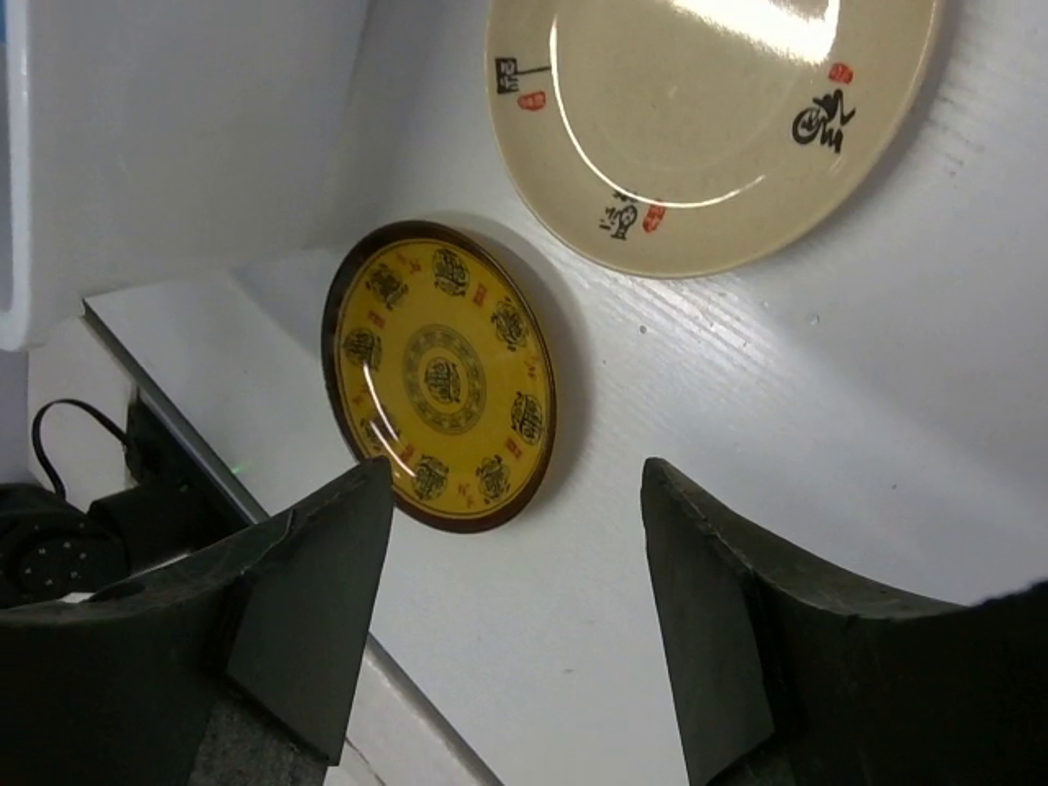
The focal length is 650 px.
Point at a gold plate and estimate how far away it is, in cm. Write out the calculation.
Location: (438, 372)
Edge pixels: (389, 227), (489, 528)
Size in pixels = √((489 - 389)² + (528 - 227)²) = 317 px
Physical size ≈ 14.9 cm
Depth = focal length × physical size / size in pixels = 650 × 14.9 / 317 = 30.6 cm
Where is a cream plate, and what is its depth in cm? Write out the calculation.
Location: (678, 135)
Edge pixels: (498, 138), (891, 138)
Size in pixels = 891 - 498 = 393 px
Physical size ≈ 13.8 cm
Depth = focal length × physical size / size in pixels = 650 × 13.8 / 393 = 22.8 cm
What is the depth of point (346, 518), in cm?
11.5
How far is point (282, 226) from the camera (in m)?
0.320
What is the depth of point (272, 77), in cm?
26.0
